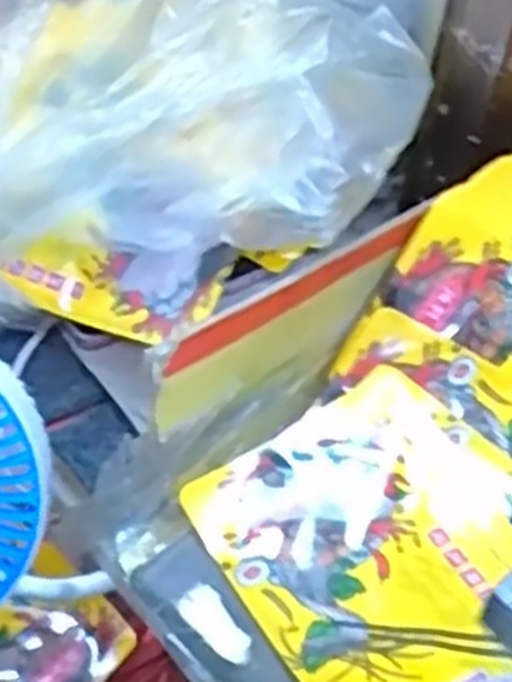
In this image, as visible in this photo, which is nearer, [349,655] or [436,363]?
[349,655]

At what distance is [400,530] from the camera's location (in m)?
0.473

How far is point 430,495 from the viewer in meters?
0.490

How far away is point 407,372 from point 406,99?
5.61 inches

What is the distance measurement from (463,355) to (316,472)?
104mm

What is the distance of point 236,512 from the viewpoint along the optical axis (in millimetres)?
467

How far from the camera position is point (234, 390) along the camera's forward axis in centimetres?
49.9

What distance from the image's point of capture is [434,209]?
0.550 metres

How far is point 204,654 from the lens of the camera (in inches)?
16.73

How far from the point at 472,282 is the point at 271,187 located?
12.4 centimetres

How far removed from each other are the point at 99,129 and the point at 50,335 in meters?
0.140

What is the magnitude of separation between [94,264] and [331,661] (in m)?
0.262

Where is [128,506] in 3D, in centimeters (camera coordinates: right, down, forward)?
(-6.2, 8.1, 47.9)

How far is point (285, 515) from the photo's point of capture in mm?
469

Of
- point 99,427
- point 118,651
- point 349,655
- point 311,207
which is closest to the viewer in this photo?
point 349,655

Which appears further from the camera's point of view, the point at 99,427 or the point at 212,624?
the point at 99,427

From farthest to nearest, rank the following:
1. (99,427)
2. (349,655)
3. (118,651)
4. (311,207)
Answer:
(118,651) → (99,427) → (311,207) → (349,655)

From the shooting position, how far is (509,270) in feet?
1.726

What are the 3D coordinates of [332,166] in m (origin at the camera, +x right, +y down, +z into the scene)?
(0.037, -0.085, 0.491)

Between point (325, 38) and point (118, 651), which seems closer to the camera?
point (325, 38)

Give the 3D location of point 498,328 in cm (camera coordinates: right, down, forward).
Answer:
(12.6, -0.6, 52.3)

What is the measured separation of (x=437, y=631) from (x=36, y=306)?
27.9 cm

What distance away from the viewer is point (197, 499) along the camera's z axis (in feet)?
1.571
